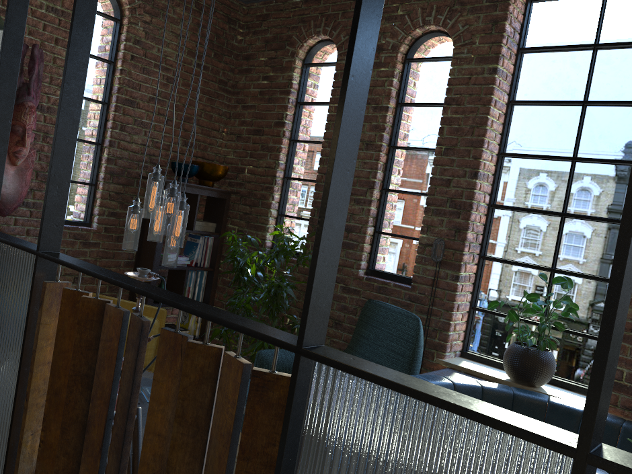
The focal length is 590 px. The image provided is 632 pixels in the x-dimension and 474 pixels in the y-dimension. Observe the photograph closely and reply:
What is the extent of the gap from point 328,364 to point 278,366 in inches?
124

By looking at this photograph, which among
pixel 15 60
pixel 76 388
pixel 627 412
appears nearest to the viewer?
pixel 76 388

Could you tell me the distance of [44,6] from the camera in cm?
372

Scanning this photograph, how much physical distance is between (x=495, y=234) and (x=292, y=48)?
2.17 m

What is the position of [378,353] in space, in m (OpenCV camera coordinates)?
(0.38, 0.73, 3.77)

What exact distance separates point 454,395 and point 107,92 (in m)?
4.20

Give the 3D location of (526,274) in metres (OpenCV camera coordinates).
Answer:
(1.31, 0.24, 3.90)

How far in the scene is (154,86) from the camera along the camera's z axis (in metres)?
4.52

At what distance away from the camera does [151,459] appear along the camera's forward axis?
3.19 feet

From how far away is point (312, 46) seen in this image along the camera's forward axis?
15.7 ft

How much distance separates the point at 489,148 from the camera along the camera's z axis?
3887 millimetres

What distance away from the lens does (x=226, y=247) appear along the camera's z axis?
5.09 metres

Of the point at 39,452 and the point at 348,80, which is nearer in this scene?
the point at 348,80

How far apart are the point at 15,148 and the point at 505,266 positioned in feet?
10.7

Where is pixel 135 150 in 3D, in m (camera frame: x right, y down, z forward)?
(-1.40, -0.67, 4.47)

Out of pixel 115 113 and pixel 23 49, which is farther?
pixel 115 113

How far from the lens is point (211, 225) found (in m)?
4.86

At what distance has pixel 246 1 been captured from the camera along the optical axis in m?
5.10

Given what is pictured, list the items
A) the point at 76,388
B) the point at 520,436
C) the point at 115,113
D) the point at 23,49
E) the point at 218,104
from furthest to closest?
the point at 218,104 > the point at 115,113 > the point at 23,49 > the point at 76,388 > the point at 520,436

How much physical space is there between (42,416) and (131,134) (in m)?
3.52

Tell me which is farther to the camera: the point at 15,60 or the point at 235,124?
the point at 235,124

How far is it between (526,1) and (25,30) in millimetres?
3243

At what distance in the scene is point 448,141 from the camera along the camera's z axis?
395 centimetres
